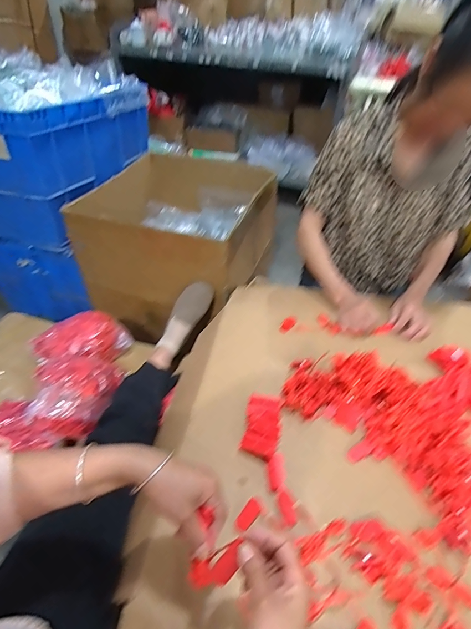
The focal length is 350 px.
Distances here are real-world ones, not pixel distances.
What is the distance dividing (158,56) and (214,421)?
7.179 ft

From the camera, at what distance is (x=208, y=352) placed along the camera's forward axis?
0.80 meters

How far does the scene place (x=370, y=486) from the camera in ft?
1.96

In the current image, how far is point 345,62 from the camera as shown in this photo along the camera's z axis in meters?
1.73

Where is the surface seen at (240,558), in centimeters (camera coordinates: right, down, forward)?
(0.5, 25.5, 37.1)

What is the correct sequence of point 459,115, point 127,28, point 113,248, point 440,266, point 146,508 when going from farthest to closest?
point 127,28 → point 113,248 → point 440,266 → point 459,115 → point 146,508

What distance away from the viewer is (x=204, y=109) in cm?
236.5

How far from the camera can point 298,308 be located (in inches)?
35.14

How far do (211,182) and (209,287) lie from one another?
0.74 m

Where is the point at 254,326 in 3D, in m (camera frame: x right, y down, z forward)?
(0.042, 0.027, 0.799)

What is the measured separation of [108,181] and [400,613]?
1295 millimetres

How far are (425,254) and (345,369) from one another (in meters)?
0.45

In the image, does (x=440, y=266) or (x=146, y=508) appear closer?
(x=146, y=508)

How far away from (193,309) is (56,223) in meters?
0.53

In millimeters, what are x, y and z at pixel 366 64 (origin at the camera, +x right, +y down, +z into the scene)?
(643, -1227, 1738)

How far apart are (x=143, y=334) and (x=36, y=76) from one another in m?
0.87

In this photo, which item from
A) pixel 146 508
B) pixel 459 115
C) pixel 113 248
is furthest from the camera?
pixel 113 248

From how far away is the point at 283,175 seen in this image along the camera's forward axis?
86.38 inches

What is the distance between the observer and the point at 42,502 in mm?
364

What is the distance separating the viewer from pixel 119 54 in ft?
7.15

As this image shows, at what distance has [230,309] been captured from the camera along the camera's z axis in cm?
89.4

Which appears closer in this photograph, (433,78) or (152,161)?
(433,78)
